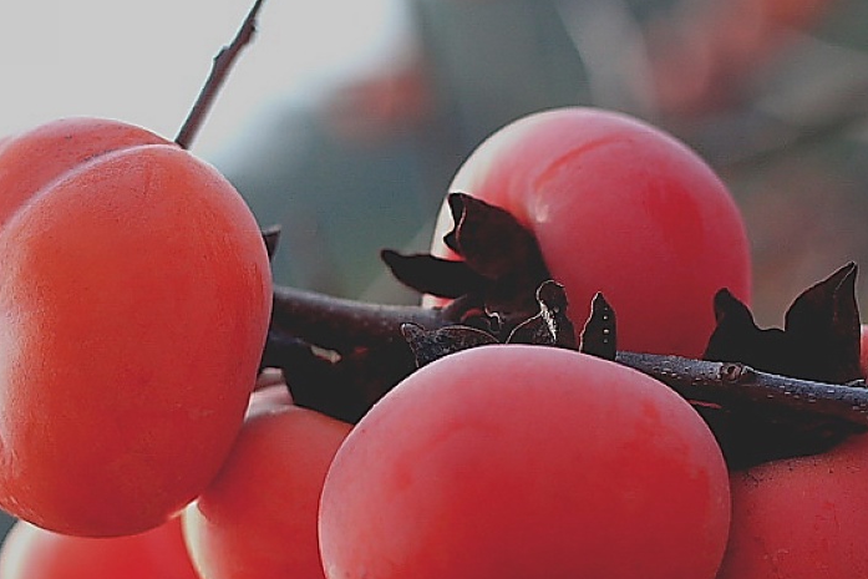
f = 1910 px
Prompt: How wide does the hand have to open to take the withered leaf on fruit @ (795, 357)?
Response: 2.9 cm

